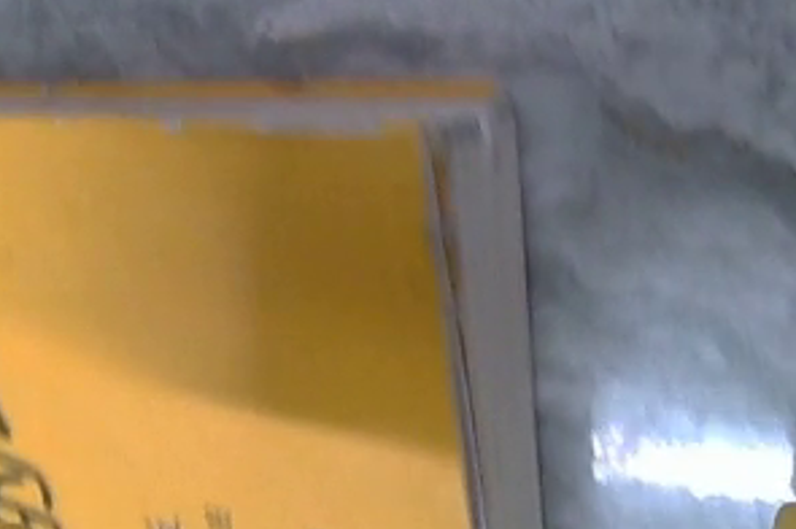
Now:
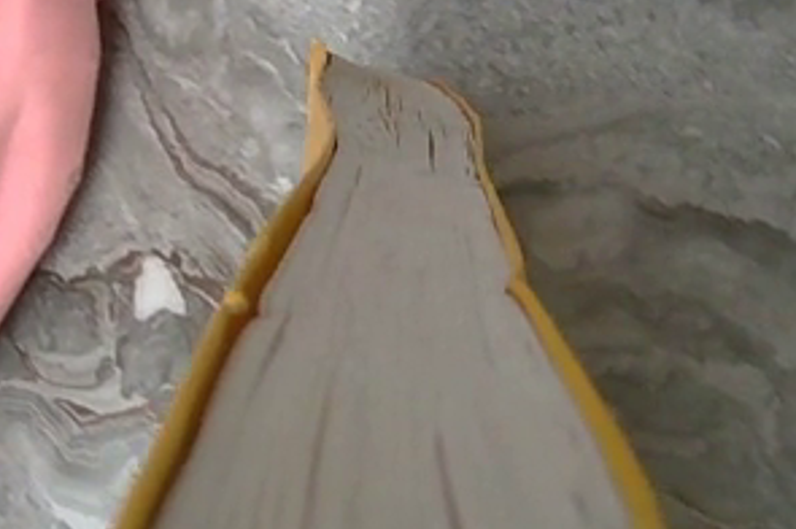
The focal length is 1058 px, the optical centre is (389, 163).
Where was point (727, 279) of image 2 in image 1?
[770, 283]
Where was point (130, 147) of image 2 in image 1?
out of view
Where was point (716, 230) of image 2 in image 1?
[764, 187]
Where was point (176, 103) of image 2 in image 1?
out of view
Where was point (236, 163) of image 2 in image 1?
out of view
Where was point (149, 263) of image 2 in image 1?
out of view
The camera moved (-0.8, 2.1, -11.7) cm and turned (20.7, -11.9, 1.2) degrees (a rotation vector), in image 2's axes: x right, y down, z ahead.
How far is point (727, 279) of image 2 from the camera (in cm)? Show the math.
Same point in image 1: (770, 283)
Lens distortion: small
Corrected for the turn = (770, 283) rotated by (-20.7, 11.9, -1.2) degrees = (1121, 735)
Disparity in y = 735 - 279 = 456 px
Pixels from centre = 735 - 163 = 572 px
Depth = (focal length × move down - pixels from centre × move ahead) / disparity = (1058 × 2.1 - 572 × (-11.7)) / 456 = (2221.8 - (-6692.4)) / 456 = 8914.2 / 456 = 19.5 cm
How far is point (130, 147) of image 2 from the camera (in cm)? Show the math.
Same point in image 1: out of view, so can't triangulate
Depth by eye ≈ 30.4 cm
